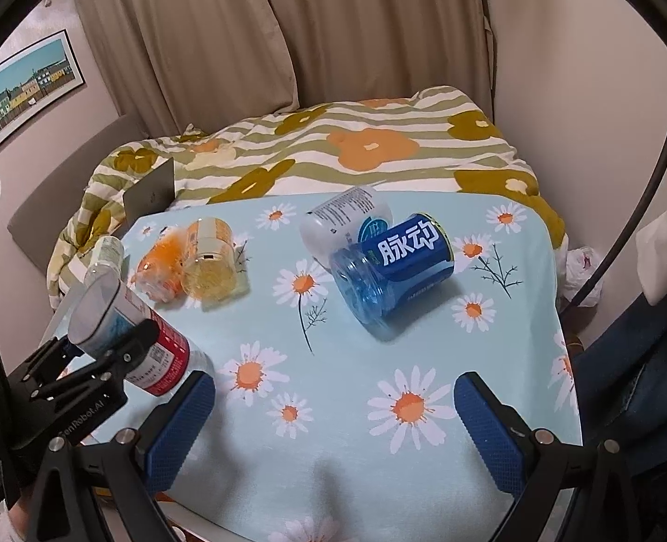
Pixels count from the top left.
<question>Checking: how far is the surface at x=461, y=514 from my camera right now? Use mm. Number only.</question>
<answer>121</answer>
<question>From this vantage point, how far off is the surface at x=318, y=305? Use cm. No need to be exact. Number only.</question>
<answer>26</answer>
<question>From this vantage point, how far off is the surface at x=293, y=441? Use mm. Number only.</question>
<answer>182</answer>
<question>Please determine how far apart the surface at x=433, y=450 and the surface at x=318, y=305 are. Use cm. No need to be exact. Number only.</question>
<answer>16</answer>
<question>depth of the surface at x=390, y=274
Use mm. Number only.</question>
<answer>200</answer>
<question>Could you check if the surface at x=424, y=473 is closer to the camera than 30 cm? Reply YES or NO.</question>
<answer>YES</answer>
